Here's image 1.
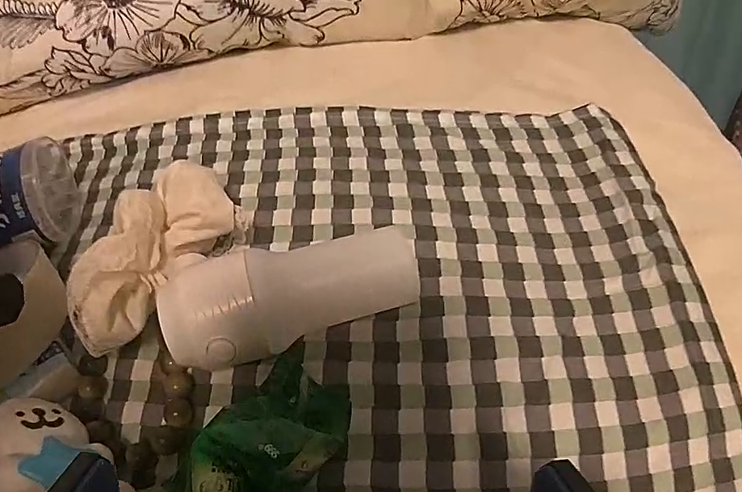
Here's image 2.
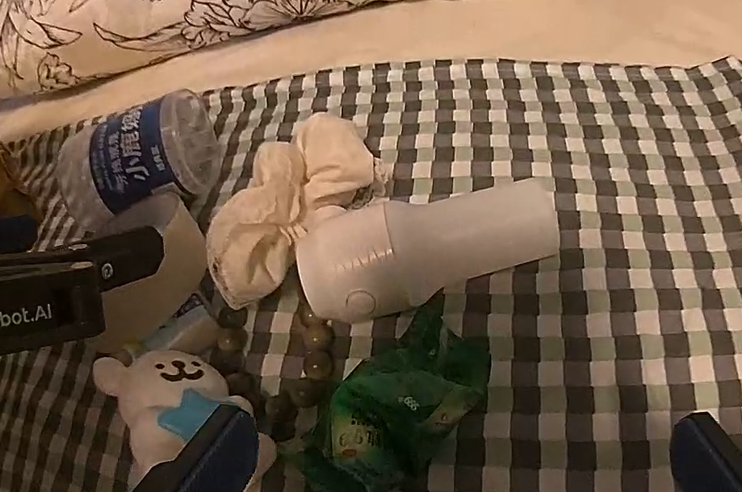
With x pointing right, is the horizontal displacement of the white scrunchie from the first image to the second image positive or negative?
positive

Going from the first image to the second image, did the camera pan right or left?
left

